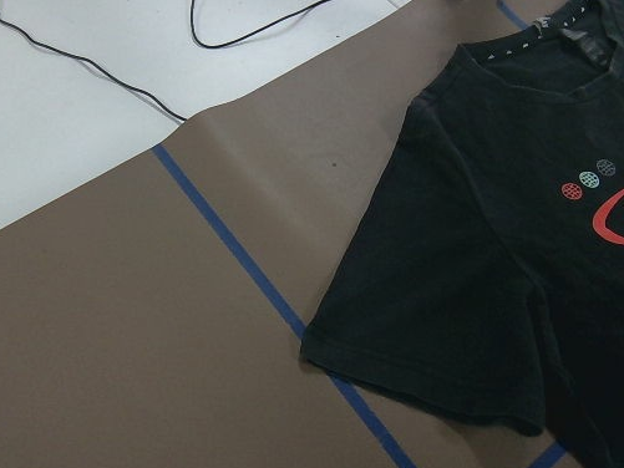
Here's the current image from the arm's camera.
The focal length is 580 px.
The distance between the lens and point (620, 30) is 62 centimetres.
The distance from the camera to point (136, 28) is 75 centimetres.
The camera sees point (229, 354) at a depth of 44 centimetres.
Between point (477, 23) and point (597, 355), the one closer to the camera is point (597, 355).
In the comparison between point (622, 70) and point (62, 415), the closer to the camera is point (62, 415).
